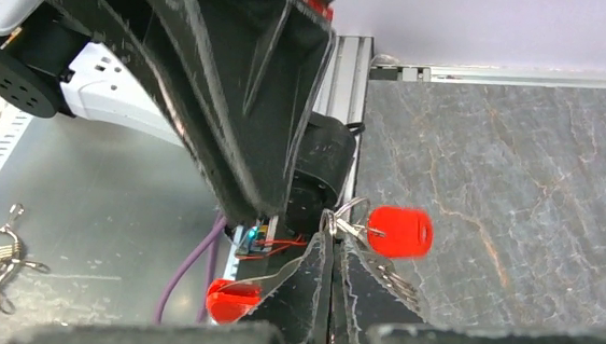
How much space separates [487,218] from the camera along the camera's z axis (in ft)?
1.658

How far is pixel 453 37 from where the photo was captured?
663 mm

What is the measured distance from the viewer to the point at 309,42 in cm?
18.8

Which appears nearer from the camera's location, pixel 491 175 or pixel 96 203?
pixel 491 175

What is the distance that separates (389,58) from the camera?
69.9 centimetres

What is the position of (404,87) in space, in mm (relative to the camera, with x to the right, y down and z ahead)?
(140, -115, 636)

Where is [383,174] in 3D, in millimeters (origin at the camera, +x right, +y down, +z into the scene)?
(99, 3, 558)

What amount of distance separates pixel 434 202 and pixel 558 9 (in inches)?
12.66

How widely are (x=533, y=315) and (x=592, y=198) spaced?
16.3 centimetres

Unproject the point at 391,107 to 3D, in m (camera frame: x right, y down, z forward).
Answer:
(0.119, -0.086, 0.618)

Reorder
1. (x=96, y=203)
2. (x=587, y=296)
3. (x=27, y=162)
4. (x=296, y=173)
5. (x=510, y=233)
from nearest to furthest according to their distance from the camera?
(x=296, y=173) < (x=587, y=296) < (x=510, y=233) < (x=96, y=203) < (x=27, y=162)

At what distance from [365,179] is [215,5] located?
0.403 metres

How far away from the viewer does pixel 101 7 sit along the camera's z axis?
0.173m

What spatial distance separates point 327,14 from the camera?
0.192 metres

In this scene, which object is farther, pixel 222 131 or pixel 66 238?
pixel 66 238

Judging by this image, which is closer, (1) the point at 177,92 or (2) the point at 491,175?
(1) the point at 177,92

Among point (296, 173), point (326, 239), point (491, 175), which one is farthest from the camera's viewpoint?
point (491, 175)

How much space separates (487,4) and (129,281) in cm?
56.3

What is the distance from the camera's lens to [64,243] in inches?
21.94

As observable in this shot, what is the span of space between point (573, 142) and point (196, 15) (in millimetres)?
537

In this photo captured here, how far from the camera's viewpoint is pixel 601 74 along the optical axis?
0.626m

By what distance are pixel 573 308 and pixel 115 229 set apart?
19.93 inches

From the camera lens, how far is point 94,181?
60.5 cm
